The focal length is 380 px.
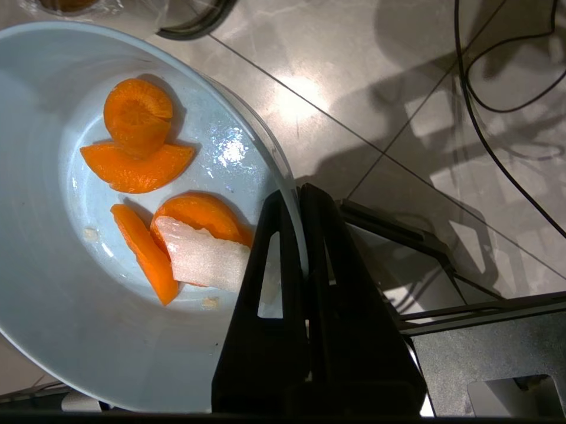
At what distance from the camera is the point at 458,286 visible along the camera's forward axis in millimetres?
534

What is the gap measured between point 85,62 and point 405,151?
660mm

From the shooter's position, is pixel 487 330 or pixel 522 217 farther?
pixel 522 217

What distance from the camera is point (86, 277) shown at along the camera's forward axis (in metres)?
0.141

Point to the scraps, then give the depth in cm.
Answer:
[147,177], 12.5 cm

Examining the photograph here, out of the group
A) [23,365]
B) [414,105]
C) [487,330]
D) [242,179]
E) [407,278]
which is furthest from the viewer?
[23,365]

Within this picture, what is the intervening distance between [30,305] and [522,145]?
759 millimetres

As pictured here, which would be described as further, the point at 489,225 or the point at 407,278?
the point at 489,225

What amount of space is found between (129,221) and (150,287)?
3.1 cm

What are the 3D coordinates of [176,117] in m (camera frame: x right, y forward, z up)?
(-0.034, 0.120, 0.030)

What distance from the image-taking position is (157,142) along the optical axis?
0.119 m

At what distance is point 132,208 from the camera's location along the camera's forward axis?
0.137 metres

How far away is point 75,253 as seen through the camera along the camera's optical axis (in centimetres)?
14.1

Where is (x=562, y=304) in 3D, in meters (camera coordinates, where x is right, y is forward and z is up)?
(0.255, 0.354, -0.085)

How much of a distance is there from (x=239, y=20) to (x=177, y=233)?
64.4cm

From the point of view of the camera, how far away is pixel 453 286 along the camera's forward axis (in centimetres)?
53.3

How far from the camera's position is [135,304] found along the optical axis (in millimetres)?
146

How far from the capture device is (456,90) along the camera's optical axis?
0.654 meters
